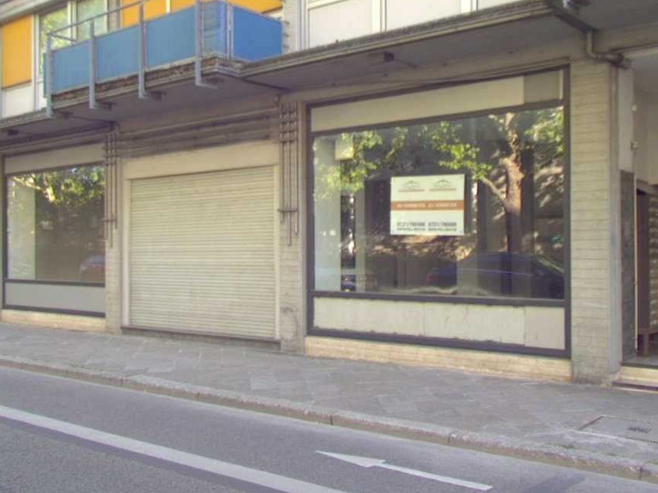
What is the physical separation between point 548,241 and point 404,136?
7.73 m

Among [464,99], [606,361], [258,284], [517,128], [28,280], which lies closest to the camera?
[606,361]

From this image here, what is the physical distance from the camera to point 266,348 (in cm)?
1086

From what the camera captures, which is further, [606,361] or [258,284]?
[258,284]

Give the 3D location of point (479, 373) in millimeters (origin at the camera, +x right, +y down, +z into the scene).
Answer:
(1687, 1398, 8886)

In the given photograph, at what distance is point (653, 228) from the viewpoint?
8.65 meters

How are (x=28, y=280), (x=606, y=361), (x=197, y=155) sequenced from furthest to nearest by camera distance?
1. (x=28, y=280)
2. (x=197, y=155)
3. (x=606, y=361)

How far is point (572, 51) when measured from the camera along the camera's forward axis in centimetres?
825

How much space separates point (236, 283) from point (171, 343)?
1593 mm

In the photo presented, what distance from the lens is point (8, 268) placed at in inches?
605

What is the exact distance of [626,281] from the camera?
8.22 metres

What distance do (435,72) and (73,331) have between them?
817 centimetres

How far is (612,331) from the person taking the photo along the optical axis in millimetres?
7992

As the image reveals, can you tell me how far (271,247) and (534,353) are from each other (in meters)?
3.97

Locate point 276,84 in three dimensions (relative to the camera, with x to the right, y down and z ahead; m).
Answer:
(-0.72, -2.09, 10.20)

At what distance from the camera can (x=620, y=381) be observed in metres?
8.12

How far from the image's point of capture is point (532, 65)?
8.59 meters

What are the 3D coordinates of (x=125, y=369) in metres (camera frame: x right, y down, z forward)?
(-2.62, 1.53, 9.66)

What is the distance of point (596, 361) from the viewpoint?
8.10 meters

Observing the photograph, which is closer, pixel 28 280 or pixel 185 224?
pixel 185 224

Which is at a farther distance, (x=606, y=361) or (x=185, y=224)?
(x=185, y=224)

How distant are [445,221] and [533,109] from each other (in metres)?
1.59

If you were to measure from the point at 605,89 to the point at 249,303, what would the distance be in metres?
5.54
